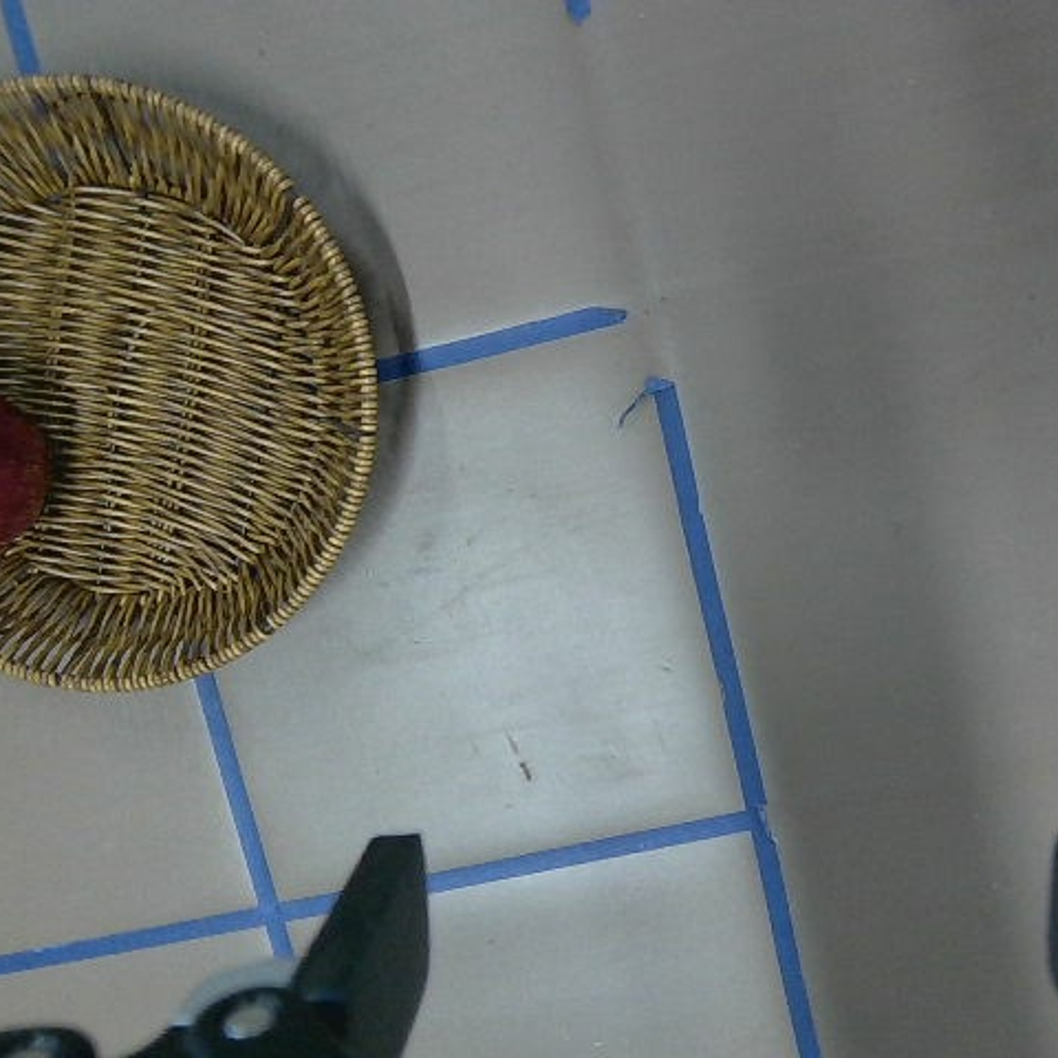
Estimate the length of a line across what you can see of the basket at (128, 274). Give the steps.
Real size ≈ 24.3 cm
Opposite edges: (148, 91), (148, 686)
Size in pixels = 686 - 91 = 595 px
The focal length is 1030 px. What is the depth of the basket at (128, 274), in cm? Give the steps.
Depth = focal length · real size / size in pixels = 1030 · 24.3 / 595 = 42.1 cm
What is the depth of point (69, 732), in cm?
48.7
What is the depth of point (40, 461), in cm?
43.7
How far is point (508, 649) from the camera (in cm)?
47.0
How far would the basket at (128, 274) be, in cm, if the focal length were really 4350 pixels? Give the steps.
Depth = focal length · real size / size in pixels = 4350 · 24.3 / 595 = 177.7 cm
